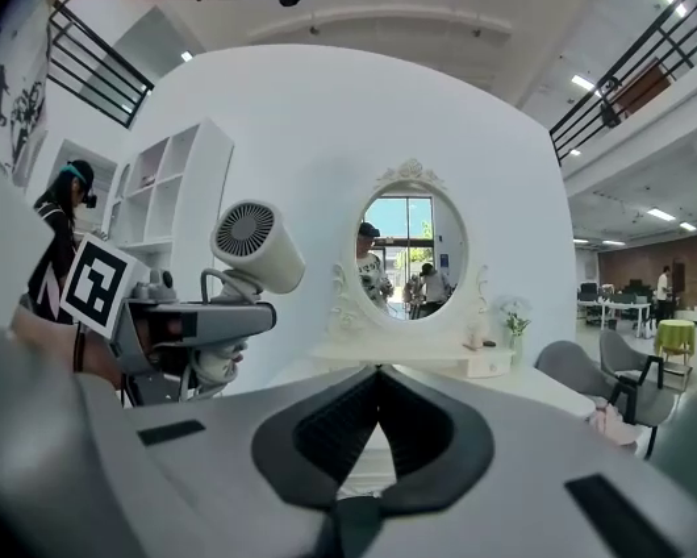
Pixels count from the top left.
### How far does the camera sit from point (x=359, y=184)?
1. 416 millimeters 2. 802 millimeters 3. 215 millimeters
2.

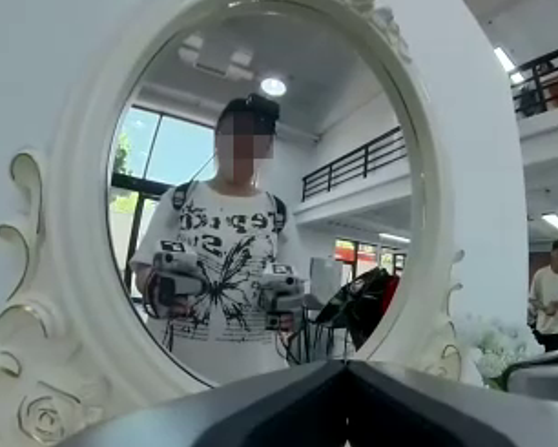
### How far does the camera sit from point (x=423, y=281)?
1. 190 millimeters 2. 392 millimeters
2.

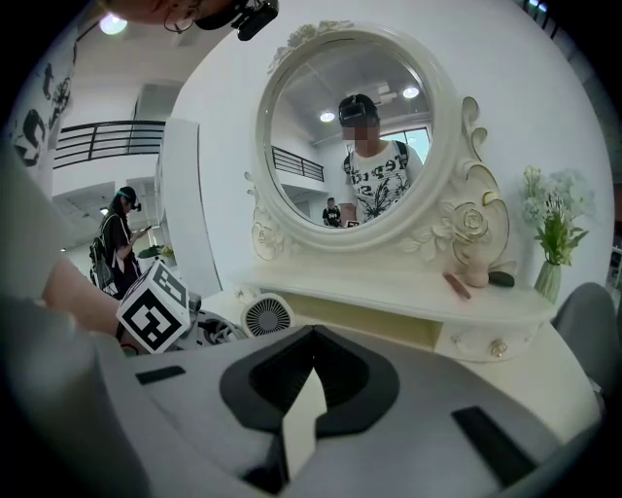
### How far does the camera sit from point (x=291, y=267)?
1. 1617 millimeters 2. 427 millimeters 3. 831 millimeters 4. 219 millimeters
2.

